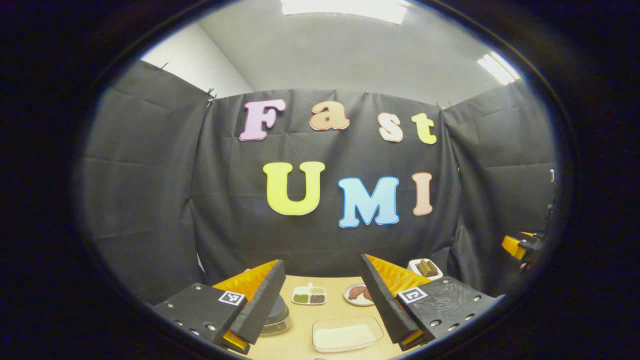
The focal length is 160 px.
<question>For this image, is the camera closer to the point at (219,266) or not, when compared with the white holder located at (425,268)? Answer in JSON.</question>
<answer>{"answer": false}</answer>
<question>Estimate depth: the point at (315,157). (in meters) Answer in JSON.</question>
<answer>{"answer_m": 0.927}</answer>
<question>Estimate how far from the lens the point at (286,173) is. (in meters) Answer in JSON.</question>
<answer>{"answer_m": 0.924}</answer>
<question>What's the spatial distance between the white holder located at (425,268) and the point at (315,157), in meters? Answer in JSON.</question>
<answer>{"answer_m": 0.909}</answer>
<question>is the point at (189,143) more distant from the lens than the point at (218,119)
Answer in JSON.</question>
<answer>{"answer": false}</answer>
<question>How far back from the lens is the point at (431,213), in meters? Answer in JSON.</question>
<answer>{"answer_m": 0.875}</answer>
<question>How far back from the lens is the point at (321,96), in meters? Answer in JSON.</question>
<answer>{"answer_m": 0.970}</answer>
<question>Length of the straight line joining the point at (431,213) and the point at (321,96), in meters? Answer in JSON.</question>
<answer>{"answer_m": 1.191}</answer>
